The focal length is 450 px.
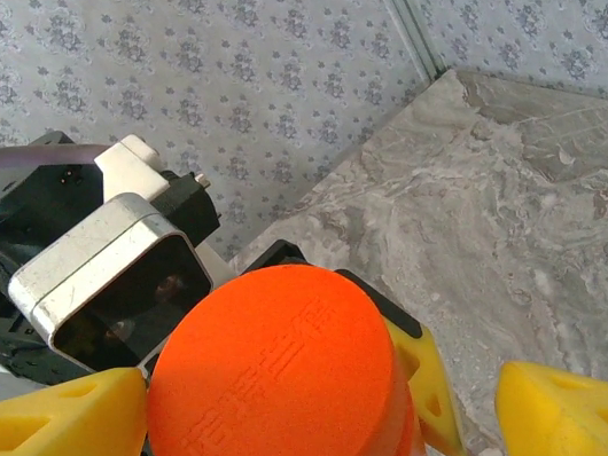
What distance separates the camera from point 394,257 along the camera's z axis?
589mm

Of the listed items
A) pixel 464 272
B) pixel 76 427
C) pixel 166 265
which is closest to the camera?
pixel 76 427

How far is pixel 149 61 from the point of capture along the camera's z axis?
0.68m

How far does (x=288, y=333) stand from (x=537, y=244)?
0.47 m

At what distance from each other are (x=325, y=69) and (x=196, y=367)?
2.545 ft

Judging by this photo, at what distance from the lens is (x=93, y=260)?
0.373 ft

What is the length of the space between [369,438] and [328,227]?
25.15 inches

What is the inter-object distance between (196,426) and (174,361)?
0.052 ft

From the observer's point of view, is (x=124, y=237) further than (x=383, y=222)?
No

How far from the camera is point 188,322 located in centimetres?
9.9

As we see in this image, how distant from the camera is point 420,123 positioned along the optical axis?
754 mm

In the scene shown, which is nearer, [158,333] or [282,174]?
[158,333]

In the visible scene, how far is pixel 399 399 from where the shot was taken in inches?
3.24

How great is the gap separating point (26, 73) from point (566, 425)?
74.6 centimetres

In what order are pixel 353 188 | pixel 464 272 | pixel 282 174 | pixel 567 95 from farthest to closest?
pixel 282 174, pixel 353 188, pixel 567 95, pixel 464 272

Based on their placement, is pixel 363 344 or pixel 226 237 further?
pixel 226 237

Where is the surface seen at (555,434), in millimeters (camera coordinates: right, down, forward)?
(41, 34, 72)

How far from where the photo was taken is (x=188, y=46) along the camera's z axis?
69.4 cm

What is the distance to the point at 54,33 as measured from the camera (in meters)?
0.62

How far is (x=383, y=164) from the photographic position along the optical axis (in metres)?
0.73

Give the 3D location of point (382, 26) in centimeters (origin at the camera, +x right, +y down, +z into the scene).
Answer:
(14.4, -36.9, 80.5)

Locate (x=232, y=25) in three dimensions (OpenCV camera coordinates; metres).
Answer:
(-0.114, -0.323, 0.706)

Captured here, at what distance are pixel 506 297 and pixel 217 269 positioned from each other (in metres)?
0.38
